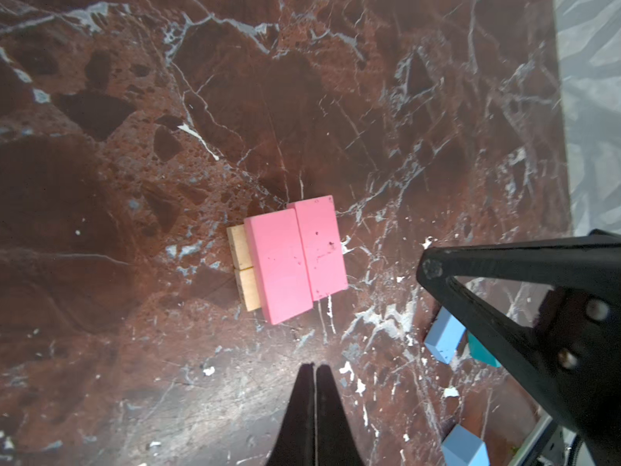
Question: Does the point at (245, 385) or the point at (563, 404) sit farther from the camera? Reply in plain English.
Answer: The point at (245, 385) is further away.

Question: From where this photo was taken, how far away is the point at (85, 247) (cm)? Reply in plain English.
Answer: The depth is 13.7 centimeters.

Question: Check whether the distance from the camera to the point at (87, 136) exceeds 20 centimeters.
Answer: no

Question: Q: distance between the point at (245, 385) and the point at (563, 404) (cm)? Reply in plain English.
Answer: Just about 16.4 centimeters.

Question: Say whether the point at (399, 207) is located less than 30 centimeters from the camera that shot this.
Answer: yes

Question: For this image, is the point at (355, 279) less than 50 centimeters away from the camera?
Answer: yes

